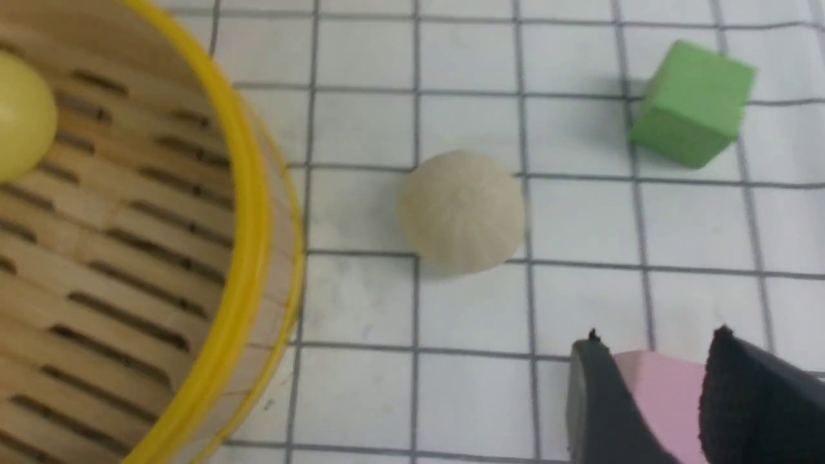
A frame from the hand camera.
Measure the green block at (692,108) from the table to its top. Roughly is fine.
About 4 cm.

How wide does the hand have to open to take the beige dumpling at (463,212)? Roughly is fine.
About 5 cm.

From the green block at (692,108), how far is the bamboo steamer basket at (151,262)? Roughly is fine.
About 22 cm.

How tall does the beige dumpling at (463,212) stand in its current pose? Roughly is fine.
About 4 cm.

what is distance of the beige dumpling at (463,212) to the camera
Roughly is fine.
About 22 cm.

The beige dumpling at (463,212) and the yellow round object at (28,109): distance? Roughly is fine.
About 17 cm.

